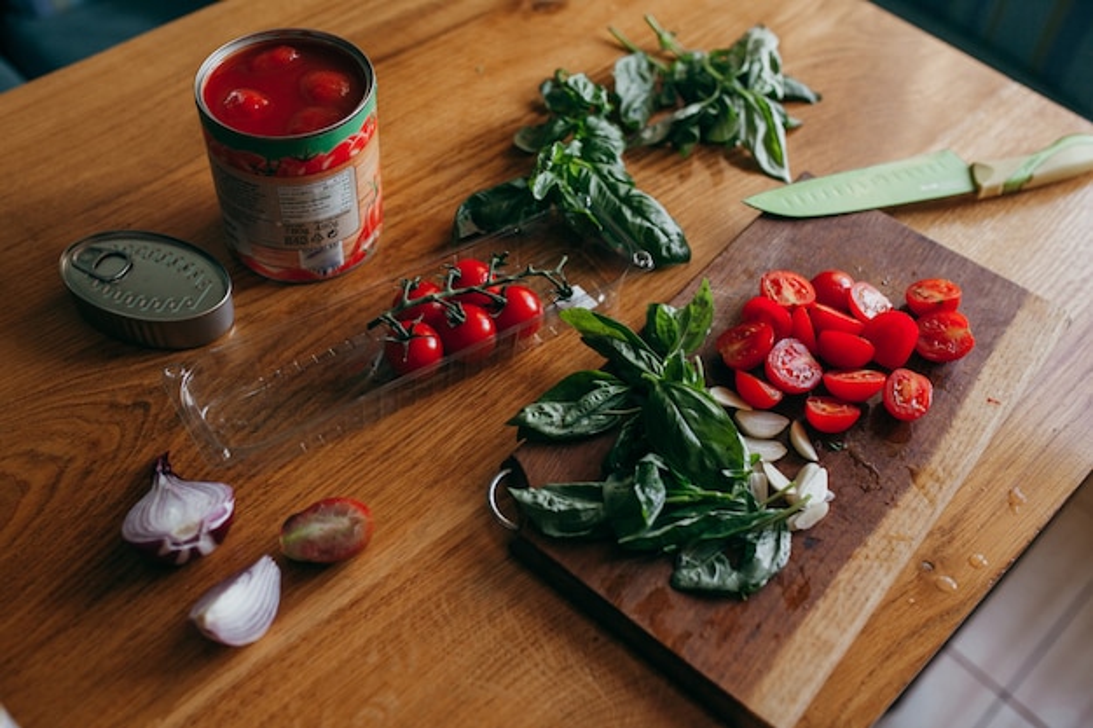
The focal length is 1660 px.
the bunch of basil at pixel <639, 121> est. width (cm) = 12.6
distance camera to the pile of sliced tomatoes at pixel <842, 344> (cm) = 76.6
width across the red onion half at pixel <180, 515> (cm) = 4.8
